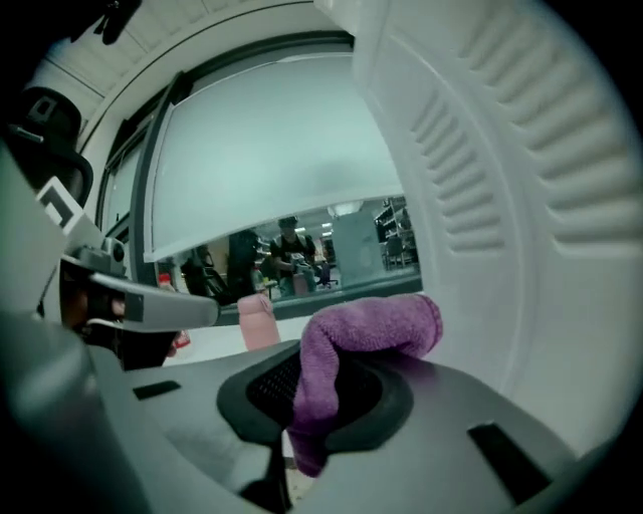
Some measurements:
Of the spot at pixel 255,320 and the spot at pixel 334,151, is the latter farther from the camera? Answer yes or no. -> Yes
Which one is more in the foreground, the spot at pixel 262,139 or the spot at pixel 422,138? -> The spot at pixel 422,138 is the nearer one.
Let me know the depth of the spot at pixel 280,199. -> Somewhere near 58.0 centimeters.
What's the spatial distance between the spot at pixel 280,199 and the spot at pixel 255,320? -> roughly 48.3 centimeters
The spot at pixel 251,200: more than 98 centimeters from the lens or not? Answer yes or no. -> No
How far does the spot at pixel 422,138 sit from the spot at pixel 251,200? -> It comes to 63.8 centimeters.
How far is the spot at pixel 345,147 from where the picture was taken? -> About 57.5 centimeters.
